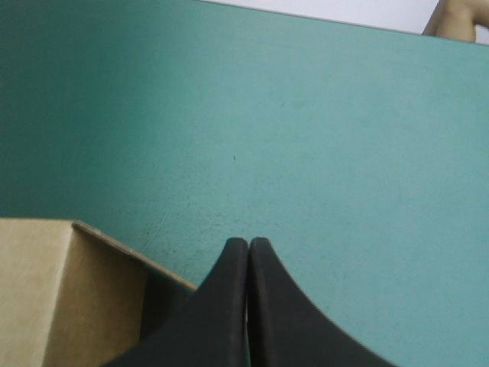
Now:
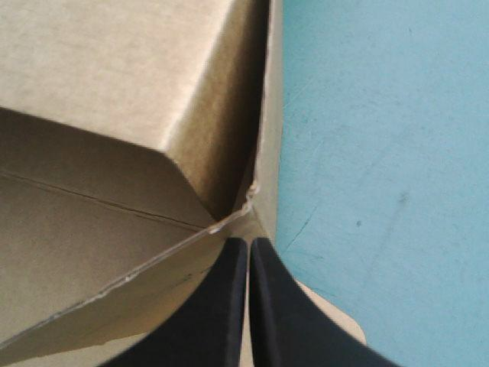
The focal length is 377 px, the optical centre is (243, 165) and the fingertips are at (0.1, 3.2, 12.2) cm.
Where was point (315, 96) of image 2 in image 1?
[170, 230]
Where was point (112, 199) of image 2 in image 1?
out of view
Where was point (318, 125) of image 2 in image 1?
[177, 255]
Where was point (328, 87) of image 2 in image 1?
[180, 219]
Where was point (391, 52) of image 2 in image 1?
[223, 178]
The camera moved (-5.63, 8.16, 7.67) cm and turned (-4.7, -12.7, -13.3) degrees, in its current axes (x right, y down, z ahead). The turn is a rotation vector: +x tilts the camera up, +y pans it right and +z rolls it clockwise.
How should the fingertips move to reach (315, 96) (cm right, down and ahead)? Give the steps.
Same point in image 1: (170, 230)
Lens distortion: small
Corrected for the turn = (170, 230) rotated by (4.7, 12.7, 13.3) degrees = (245, 189)
Shift in y = 189 − 96 = 93 px
Pixels from centre = 189 − 165 = 24 px
Depth = (focal length × move down − pixels from centre × move ahead) / shift = (377 × 8.16 − 24 × 7.67) / 93 = (3076.32 − 184.08) / 93 = 2892.24 / 93 = 31.1 cm
Right of the camera = (x − centre x) × depth / focal length = (315 − 243) × 31.1 / 377 = 5.9 cm
Down from the camera = (y − centre y) × depth / focal length = (96 − 165) × 31.1 / 377 = -5.7 cm
From the fingertips = (right, down, depth) − fingertips = (5.9, -5.7, 31.1) − (0.1, 3.2, 12.2) = (5.8, -8.9, 18.9) cm
Between the fingers? no
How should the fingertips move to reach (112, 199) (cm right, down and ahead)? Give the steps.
Same point in image 1: out of view, so can't triangulate
Estimated depth ≈ 28.1 cm
Right of the camera = (x − centre x) × depth / focal length = (112 − 243) × 28.1 / 377 = -9.8 cm
Down from the camera = (y − centre y) × depth / focal length = (199 − 165) × 28.1 / 377 = 2.5 cm
From the fingertips = (right, down, depth) − fingertips = (-9.8, 2.5, 28.1) − (0.1, 3.2, 12.2) = (-9.9, -0.7, 15.9) cm
Between the fingers? no
